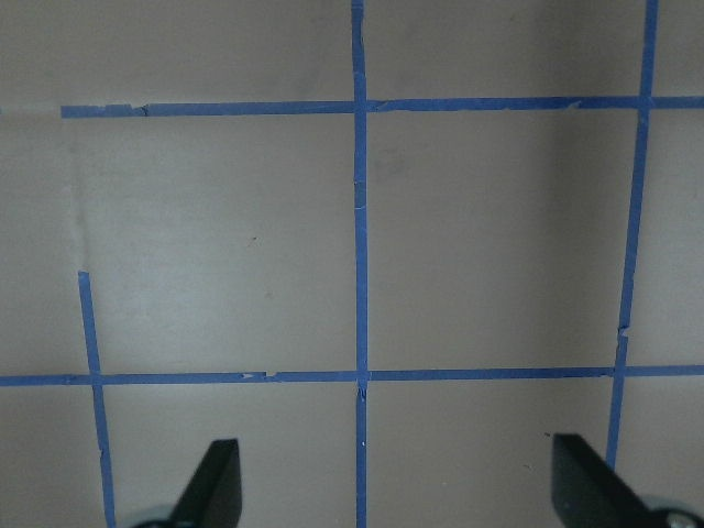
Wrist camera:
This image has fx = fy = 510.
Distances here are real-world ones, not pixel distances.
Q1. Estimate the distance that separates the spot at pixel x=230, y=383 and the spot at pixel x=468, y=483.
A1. ~24.9 centimetres

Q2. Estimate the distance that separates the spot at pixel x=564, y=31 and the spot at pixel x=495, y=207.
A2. ~15.1 centimetres

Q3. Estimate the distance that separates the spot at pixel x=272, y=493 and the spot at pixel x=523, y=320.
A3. ~29.2 centimetres

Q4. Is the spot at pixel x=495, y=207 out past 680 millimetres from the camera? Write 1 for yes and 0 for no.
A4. 0

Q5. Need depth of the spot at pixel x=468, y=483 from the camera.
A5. ~49.8 centimetres

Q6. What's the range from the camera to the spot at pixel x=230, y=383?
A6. ~47.6 centimetres

